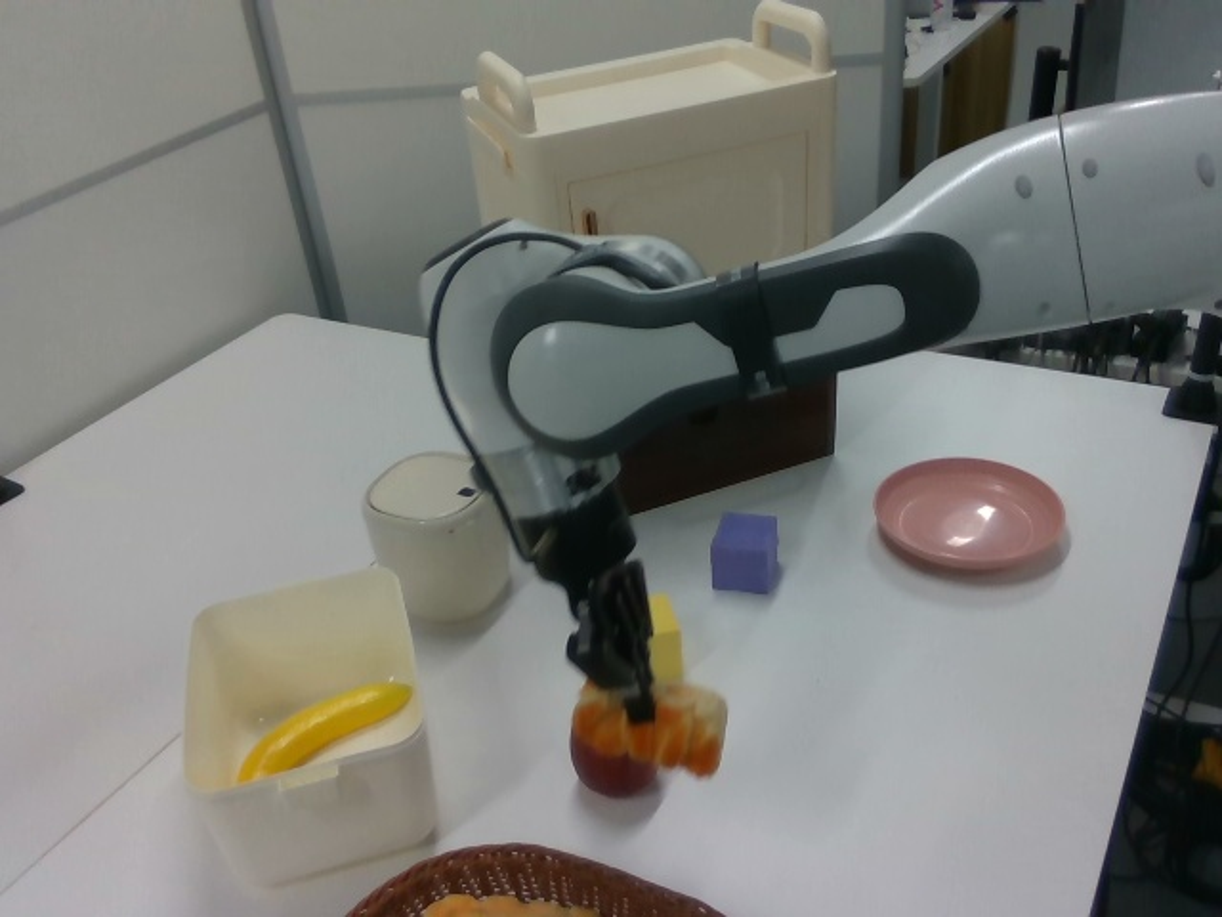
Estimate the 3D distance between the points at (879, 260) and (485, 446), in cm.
28.9
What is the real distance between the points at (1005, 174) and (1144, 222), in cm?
7.0
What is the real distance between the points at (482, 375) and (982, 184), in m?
0.312
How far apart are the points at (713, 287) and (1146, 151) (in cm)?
21.7
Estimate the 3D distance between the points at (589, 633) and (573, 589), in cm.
3.1
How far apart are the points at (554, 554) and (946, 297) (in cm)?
31.4
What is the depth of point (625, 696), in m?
0.819
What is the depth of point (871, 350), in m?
0.590
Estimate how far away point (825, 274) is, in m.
0.579
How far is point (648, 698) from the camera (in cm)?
82.3
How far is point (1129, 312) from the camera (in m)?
0.607
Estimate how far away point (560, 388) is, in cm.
61.1
